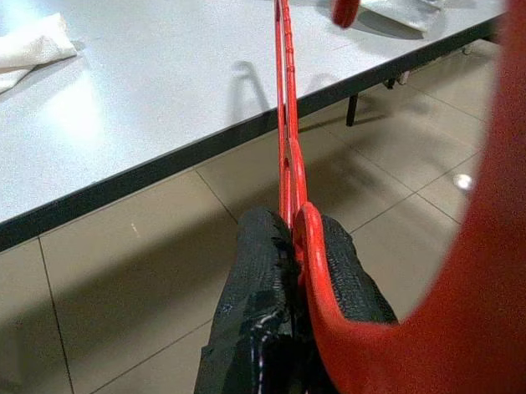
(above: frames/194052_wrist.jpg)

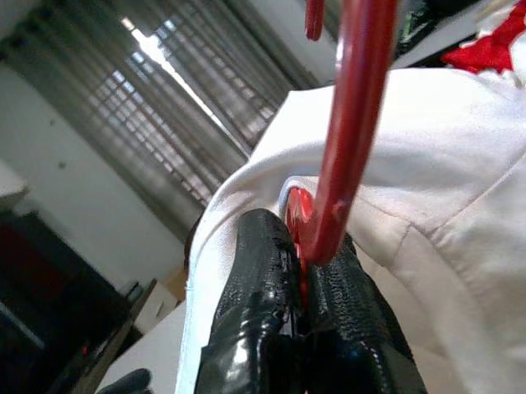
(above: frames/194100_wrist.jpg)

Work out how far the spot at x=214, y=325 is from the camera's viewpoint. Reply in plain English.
The spot at x=214, y=325 lies at roughly 62 mm from the camera.

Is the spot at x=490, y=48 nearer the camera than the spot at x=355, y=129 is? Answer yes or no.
no

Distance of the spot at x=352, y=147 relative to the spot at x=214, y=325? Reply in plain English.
A straight line from the spot at x=214, y=325 to the spot at x=352, y=147 would be 43 mm long.

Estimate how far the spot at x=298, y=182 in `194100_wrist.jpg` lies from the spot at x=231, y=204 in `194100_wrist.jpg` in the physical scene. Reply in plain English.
The segment joining the spot at x=231, y=204 in `194100_wrist.jpg` and the spot at x=298, y=182 in `194100_wrist.jpg` has a length of 35 mm.

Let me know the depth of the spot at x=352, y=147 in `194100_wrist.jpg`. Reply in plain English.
Judging by eye, the spot at x=352, y=147 in `194100_wrist.jpg` is 66 mm from the camera.

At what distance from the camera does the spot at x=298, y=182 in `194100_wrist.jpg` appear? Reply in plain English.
The spot at x=298, y=182 in `194100_wrist.jpg` is at a depth of 105 mm.

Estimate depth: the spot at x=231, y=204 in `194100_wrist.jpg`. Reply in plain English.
The camera is separated from the spot at x=231, y=204 in `194100_wrist.jpg` by 130 mm.

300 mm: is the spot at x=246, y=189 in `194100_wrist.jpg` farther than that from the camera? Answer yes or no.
no

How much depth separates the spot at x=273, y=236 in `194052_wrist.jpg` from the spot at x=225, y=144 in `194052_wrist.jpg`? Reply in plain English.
The offset in depth of the spot at x=225, y=144 in `194052_wrist.jpg` relative to the spot at x=273, y=236 in `194052_wrist.jpg` is 120 mm.

